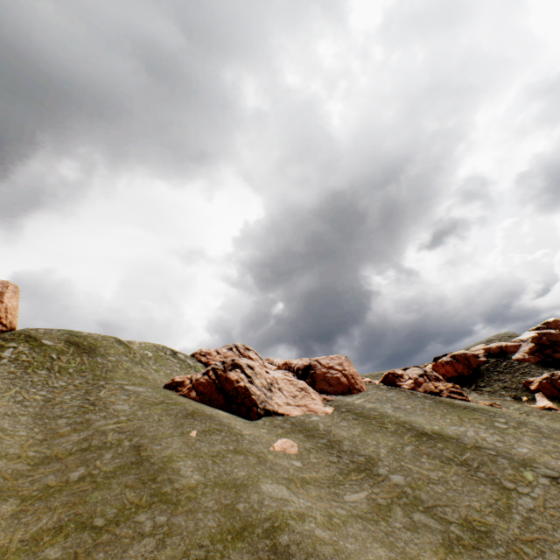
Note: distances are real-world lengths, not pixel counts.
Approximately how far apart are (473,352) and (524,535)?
153 feet

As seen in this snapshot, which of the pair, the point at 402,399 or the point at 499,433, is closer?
the point at 499,433

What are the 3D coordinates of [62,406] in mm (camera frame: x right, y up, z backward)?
(-18613, -10823, -23969)

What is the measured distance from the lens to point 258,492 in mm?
14656

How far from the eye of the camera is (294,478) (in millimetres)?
17297

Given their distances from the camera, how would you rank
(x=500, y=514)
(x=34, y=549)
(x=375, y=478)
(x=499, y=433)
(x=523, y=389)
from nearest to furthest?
(x=34, y=549), (x=500, y=514), (x=375, y=478), (x=499, y=433), (x=523, y=389)

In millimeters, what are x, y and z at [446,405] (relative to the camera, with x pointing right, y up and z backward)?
(17990, -13551, -30219)

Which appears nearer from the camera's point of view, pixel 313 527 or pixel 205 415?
pixel 313 527

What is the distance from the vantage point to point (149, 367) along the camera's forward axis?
40.2 m

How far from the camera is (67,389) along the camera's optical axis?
2720 centimetres

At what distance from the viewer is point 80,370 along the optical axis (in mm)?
31516

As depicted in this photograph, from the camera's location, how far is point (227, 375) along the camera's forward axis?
104ft

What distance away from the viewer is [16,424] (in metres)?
19.4

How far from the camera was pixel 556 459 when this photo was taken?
64.3 feet

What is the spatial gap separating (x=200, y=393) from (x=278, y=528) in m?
19.4

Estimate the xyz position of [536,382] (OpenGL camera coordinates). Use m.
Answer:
(36.43, -14.58, -39.72)

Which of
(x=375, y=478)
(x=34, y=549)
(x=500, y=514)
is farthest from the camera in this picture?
(x=375, y=478)

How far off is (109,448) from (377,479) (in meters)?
17.3

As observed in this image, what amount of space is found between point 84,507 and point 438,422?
27.6 m

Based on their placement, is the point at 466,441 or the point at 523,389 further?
the point at 523,389

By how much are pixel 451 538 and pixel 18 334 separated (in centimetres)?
4429

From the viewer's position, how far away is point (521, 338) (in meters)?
49.4

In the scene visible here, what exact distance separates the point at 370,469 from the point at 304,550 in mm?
9553
